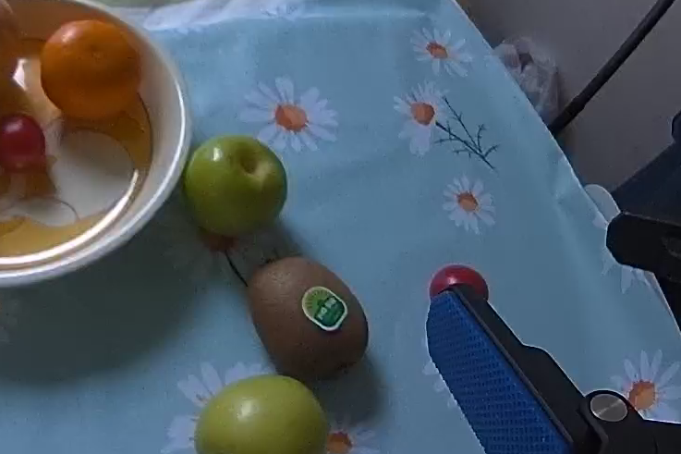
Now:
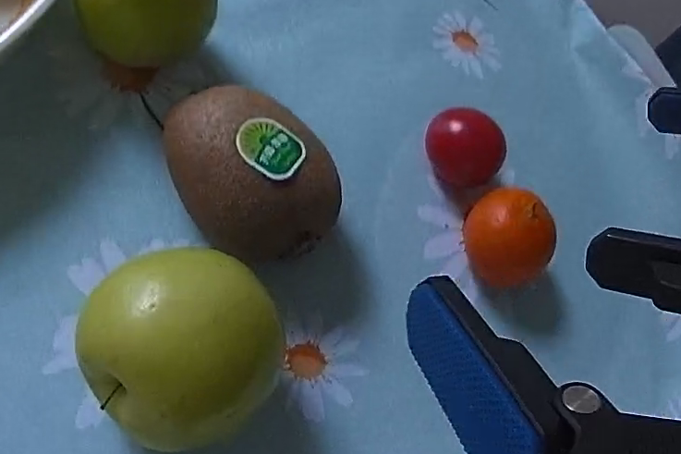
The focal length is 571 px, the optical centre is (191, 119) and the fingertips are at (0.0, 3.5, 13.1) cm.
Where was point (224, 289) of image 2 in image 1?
[295, 402]
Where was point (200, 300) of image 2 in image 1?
[282, 409]
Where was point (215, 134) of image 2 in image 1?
[287, 298]
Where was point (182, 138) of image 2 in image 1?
[264, 298]
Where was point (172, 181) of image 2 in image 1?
[253, 325]
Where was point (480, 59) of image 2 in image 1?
[478, 217]
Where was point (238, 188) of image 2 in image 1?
[302, 335]
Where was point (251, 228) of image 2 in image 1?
[309, 361]
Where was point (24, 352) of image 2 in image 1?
[147, 439]
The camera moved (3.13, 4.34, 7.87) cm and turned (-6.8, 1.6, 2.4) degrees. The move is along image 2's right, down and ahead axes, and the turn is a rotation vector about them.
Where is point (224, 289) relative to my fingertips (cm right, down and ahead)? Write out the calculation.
In image 1: (295, 402)
Lens distortion: too large to triangulate
Estimated depth ≈ 13.2 cm
Right of the camera ≈ 0.8 cm
Down from the camera ≈ 4.1 cm
Offset = (right, down, depth) - fingertips = (0.8, 4.1, 13.2) - (0.0, 3.5, 13.1) = (0.8, 0.6, 0.1) cm
Would the fingertips close on that exact spot? yes
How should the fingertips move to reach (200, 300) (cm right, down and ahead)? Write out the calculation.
In image 1: (282, 409)
Lens distortion: too large to triangulate
Estimated depth ≈ 12.9 cm
Right of the camera = (x - centre x) · depth / focal length = (200 - 191) · 12.9 / 571 = 0.2 cm
Down from the camera = (y - centre y) · depth / focal length = (300 - 119) · 12.9 / 571 = 4.1 cm
Offset = (right, down, depth) - fingertips = (0.2, 4.1, 12.9) - (0.0, 3.5, 13.1) = (0.2, 0.6, -0.2) cm
Would the fingertips close on that exact spot? yes
